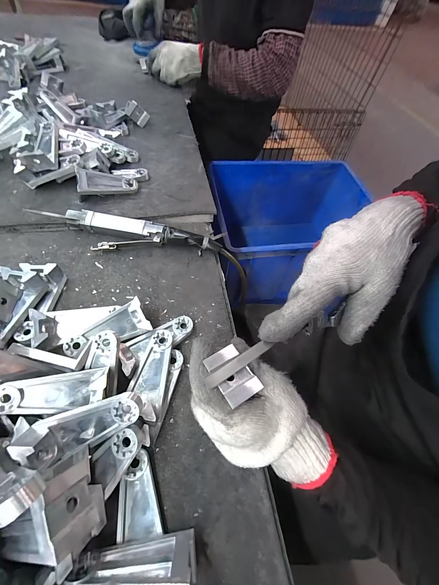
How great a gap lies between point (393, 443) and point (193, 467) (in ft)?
0.717

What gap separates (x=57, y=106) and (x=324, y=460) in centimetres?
73.2

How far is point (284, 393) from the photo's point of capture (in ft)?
0.686

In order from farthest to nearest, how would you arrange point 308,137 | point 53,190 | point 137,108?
point 308,137 > point 137,108 > point 53,190

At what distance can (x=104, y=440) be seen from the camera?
0.691ft

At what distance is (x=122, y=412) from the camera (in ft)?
0.700

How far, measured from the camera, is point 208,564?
207mm

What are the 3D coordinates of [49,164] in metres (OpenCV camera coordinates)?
(-0.272, -0.205, 0.386)

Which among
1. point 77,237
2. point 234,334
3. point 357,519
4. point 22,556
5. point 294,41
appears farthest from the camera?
point 294,41

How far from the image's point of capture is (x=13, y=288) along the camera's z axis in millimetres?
289

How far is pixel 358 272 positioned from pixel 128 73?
94.7 cm

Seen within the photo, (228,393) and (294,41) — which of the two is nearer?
(228,393)

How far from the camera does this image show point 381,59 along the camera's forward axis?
1.425 metres

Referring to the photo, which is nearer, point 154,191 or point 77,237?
point 77,237

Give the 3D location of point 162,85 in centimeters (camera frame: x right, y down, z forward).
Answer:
(-16.6, -60.1, 70.0)

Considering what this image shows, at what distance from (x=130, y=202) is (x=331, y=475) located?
0.451 meters

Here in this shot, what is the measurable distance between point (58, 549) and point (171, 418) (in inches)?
4.83

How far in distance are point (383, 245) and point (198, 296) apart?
222 millimetres

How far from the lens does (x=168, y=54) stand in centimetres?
65.4

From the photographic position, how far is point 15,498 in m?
0.136

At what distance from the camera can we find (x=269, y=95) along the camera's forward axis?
2.269ft

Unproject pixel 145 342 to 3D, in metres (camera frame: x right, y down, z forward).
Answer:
(-0.090, 0.061, 0.293)

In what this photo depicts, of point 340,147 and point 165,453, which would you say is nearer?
point 165,453
